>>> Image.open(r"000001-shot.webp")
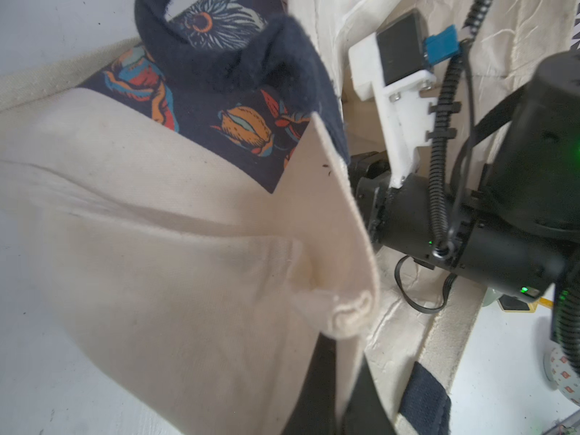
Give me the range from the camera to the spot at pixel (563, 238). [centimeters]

11.0 centimetres

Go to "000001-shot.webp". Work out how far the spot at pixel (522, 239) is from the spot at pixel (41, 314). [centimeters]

30.7 centimetres

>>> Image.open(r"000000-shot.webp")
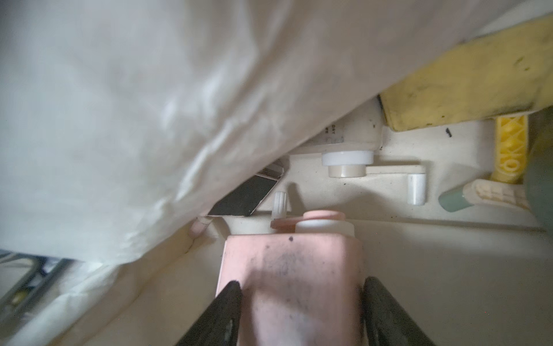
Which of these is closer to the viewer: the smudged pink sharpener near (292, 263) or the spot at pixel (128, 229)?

the spot at pixel (128, 229)

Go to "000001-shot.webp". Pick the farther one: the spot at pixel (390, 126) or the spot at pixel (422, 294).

the spot at pixel (422, 294)

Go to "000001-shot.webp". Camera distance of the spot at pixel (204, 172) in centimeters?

17.3 centimetres

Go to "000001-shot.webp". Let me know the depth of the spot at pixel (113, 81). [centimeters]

16.9 centimetres

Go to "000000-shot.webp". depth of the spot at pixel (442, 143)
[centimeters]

13.7 centimetres

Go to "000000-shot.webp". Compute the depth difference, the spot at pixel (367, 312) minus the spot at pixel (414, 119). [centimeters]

-3.1 centimetres

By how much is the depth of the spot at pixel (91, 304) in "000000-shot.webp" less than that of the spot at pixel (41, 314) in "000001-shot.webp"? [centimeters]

9.3 centimetres

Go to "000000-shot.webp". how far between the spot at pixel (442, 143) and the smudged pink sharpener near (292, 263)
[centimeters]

13.3 centimetres

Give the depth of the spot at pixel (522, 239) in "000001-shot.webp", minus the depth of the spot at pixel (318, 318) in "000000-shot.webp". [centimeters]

4.5 centimetres

